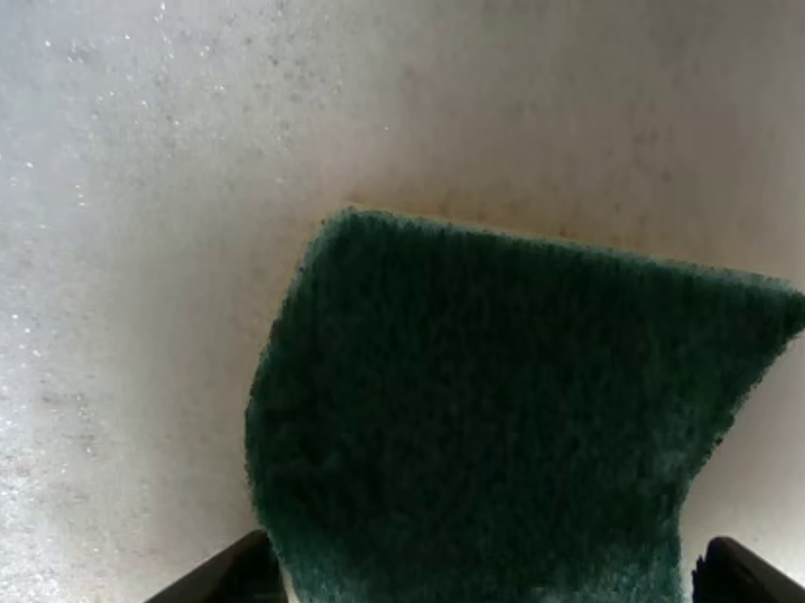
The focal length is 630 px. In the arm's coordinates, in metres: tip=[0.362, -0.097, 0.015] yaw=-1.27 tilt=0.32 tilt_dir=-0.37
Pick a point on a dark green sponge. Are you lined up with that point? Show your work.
Dark green sponge: at (506, 445)
Where the gripper would land: (485, 571)
Gap right in the picture ≈ 0.001 m
Gap up in the picture ≈ 0.023 m
Picture right, in the arm's axes = (cos(yaw), sin(yaw)) = (cos(-1.27), sin(-1.27)) = (0.296, -0.955)
Picture up, in the arm's axes = (-sin(yaw), cos(yaw)) = (0.955, 0.296)
Move = gap right × picture right + gap up × picture up = 0.001 × (0.296, -0.955) + 0.023 × (0.955, 0.296) = (0.022, 0.006) m
New position = tip + move = (0.362, -0.097) + (0.022, 0.006) = (0.384, -0.091) m
Length of the move = √(0.022² + 0.006²) = 0.023 m
Lined up (within 0.02 m)? 0.023 ≥ 0.02, so no
